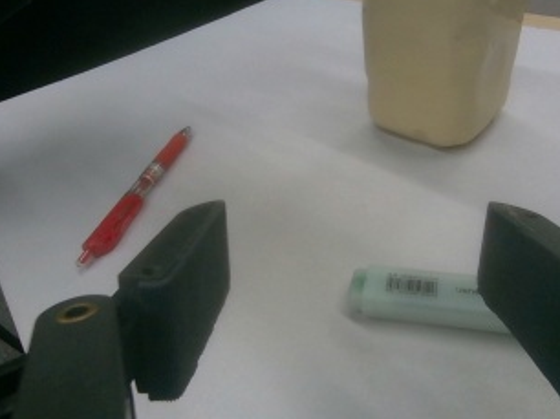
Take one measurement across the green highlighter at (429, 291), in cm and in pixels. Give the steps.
True span ~ 2.3 cm
Edges: (426, 323), (432, 272)
Apparent span = sqrt((432 - 426)**2 + (323 - 272)**2) = 51 px
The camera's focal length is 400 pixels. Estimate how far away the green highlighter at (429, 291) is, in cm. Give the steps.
Depth = focal length * true span / apparent span = 400 * 2.3 / 51 = 18.0 cm
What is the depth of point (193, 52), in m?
0.486
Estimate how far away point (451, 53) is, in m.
0.226
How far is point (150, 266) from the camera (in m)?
0.071
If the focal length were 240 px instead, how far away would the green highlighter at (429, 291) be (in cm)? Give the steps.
Depth = focal length * true span / apparent span = 240 * 2.3 / 51 = 10.8 cm
